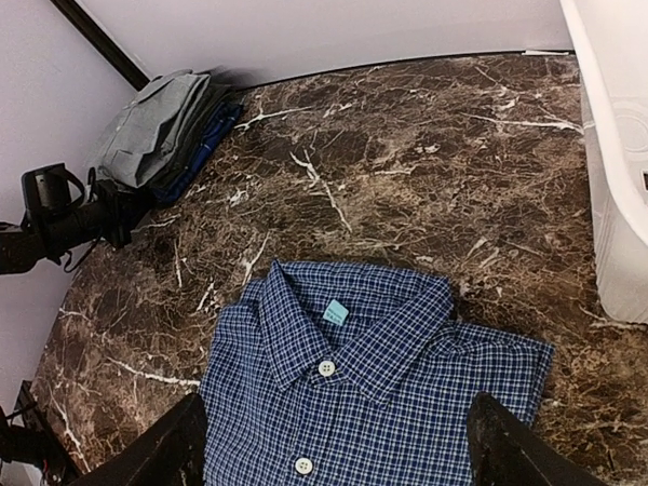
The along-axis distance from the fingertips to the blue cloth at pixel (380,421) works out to 91 millimetres.
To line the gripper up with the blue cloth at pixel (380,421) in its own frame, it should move 30 millimetres to the right and 136 millimetres down.
